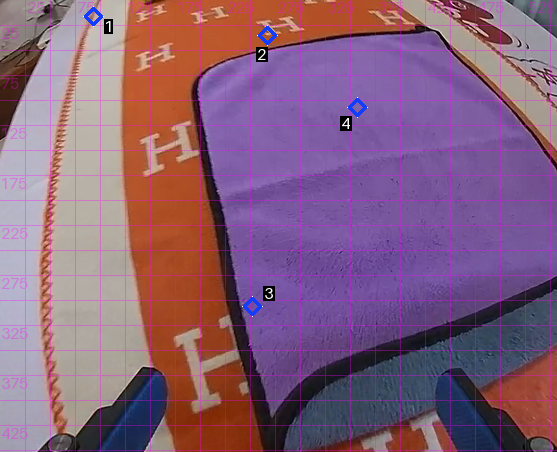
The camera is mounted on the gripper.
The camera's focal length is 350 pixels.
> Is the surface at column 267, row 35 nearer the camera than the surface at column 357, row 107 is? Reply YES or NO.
NO
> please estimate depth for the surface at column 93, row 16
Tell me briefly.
Approximately 49.9 cm.
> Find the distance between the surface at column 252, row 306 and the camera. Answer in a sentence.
It's about 18.9 cm away.
